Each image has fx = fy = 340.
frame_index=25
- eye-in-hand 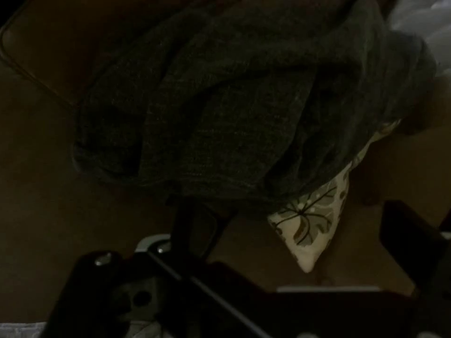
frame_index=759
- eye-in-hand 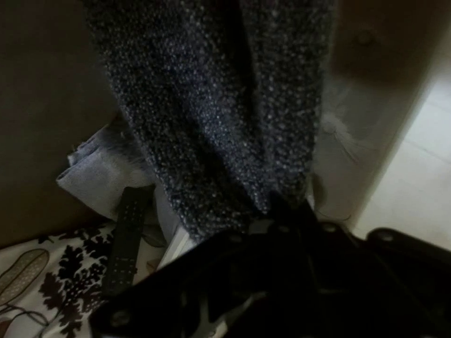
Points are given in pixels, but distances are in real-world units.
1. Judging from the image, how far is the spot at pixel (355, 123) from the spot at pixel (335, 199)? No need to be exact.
17 centimetres
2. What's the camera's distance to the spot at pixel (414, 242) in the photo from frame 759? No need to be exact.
12 centimetres
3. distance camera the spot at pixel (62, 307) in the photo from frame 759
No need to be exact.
54 centimetres
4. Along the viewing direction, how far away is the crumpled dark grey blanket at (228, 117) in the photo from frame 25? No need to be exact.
42 centimetres
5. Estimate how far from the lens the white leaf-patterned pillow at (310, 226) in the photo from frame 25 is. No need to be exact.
51 centimetres
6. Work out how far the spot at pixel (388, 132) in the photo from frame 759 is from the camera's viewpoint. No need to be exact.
62 centimetres
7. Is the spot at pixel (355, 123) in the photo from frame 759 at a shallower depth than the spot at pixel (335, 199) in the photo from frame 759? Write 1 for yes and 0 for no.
1
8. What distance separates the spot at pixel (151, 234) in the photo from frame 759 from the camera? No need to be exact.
63 centimetres
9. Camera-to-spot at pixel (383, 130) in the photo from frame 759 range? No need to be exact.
62 centimetres
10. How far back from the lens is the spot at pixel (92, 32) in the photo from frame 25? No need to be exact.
64 centimetres
